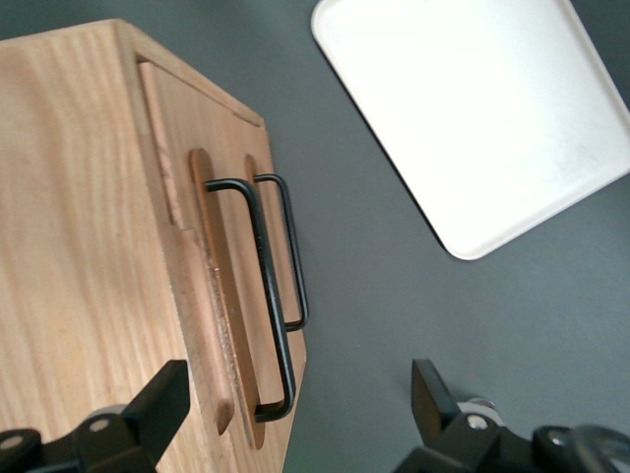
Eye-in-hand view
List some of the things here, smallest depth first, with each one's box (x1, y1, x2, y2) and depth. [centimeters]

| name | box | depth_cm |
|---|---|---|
| wooden cabinet | [0, 21, 306, 473] | 19.2 |
| white tray | [312, 0, 630, 259] | 48.3 |

